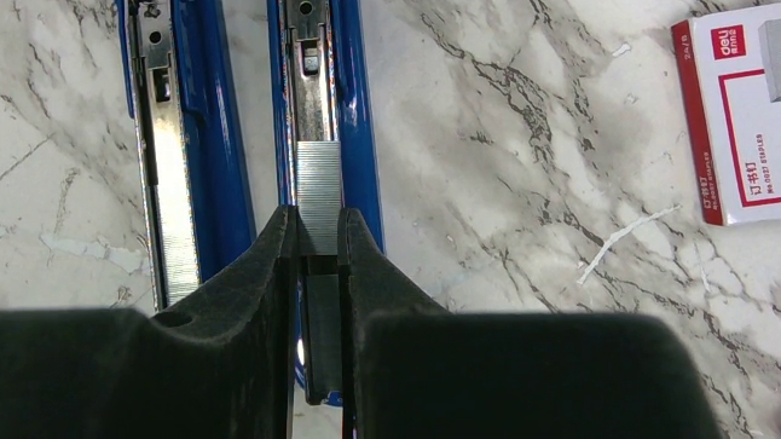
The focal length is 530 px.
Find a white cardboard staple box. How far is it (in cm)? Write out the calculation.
Position in the image: (761, 117)
Edges: (743, 10), (779, 218)
Size in pixels = sqrt((779 - 743)**2 + (218 - 10)**2) = 211 px
True size ~ 6.7 cm
Depth = focal length * true size / size in pixels = 530 * 6.7 / 211 = 16.8 cm
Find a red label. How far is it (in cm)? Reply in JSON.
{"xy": [729, 36], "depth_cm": 16.7}
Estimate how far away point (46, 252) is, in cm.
19.7
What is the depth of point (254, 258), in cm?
10.2
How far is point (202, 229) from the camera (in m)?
0.164
